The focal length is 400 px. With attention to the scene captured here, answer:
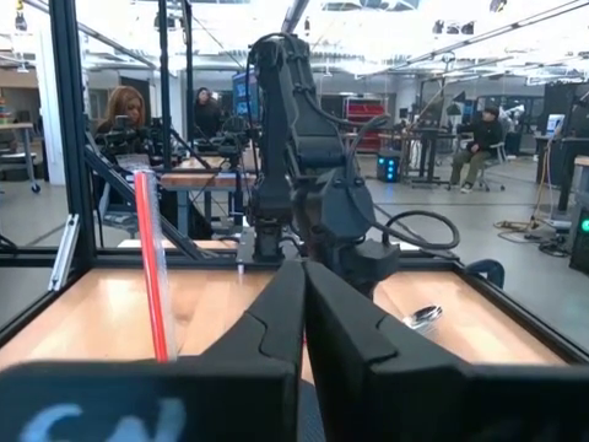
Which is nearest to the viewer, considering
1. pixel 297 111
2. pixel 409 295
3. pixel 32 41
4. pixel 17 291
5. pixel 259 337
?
pixel 259 337

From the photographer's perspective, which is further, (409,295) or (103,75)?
(103,75)

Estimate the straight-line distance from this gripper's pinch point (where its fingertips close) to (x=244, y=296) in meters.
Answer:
0.505

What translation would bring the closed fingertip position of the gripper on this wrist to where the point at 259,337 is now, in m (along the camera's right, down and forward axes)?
(-0.007, 0.001, -0.045)

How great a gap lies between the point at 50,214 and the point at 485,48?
4.535 m

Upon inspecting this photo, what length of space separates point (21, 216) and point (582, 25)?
5.548 metres

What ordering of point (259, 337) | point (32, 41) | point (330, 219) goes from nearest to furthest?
point (259, 337)
point (330, 219)
point (32, 41)

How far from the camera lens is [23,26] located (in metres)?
3.508

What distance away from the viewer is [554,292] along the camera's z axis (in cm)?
227.2

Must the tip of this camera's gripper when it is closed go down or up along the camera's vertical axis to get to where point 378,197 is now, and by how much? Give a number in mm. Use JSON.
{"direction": "up", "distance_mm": 262}

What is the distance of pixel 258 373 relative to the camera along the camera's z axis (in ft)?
0.110

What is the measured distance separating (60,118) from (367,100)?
398.3 centimetres

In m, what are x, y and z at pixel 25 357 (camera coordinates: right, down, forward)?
(-0.307, 0.156, 0.427)

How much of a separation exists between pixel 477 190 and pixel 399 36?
187.3 cm

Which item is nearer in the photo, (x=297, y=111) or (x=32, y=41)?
(x=297, y=111)

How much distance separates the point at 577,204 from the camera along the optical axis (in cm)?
265.6

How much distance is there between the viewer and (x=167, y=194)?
1707 mm

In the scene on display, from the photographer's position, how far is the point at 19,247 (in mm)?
703

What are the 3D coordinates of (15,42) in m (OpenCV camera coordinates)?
(-2.665, -1.708, 3.542)

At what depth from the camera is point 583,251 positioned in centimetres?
260.8

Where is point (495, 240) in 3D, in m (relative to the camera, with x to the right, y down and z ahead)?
(1.509, 0.142, 3.122)

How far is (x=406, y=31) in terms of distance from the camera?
4207 millimetres

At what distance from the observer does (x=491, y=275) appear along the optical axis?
0.670 metres

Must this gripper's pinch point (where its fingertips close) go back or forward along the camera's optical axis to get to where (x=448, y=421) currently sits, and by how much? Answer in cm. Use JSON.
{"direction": "back", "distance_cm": 6.9}

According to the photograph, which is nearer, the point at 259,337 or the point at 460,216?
the point at 259,337

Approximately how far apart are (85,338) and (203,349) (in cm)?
15.1

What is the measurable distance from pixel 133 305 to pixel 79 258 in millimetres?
179
